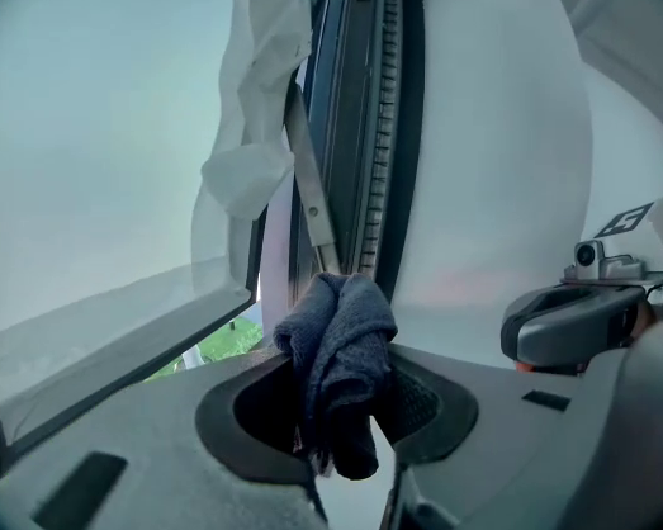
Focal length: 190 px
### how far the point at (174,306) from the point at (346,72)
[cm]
34.1

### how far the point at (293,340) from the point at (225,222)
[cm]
20.4

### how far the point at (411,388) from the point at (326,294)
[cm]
5.9

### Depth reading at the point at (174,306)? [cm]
19.1

